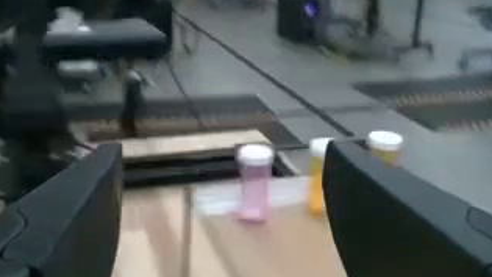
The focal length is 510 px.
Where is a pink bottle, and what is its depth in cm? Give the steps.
Position in the image: (256, 154)
Edge pixels: (255, 144), (255, 221)
Apparent size = 221 - 144 = 77 px
Actual size: about 6.4 cm
Depth = focal length * actual size / apparent size = 510 * 6.4 / 77 = 42.4 cm
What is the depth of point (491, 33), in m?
4.902
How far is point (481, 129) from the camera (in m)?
3.196
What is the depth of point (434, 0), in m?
5.095
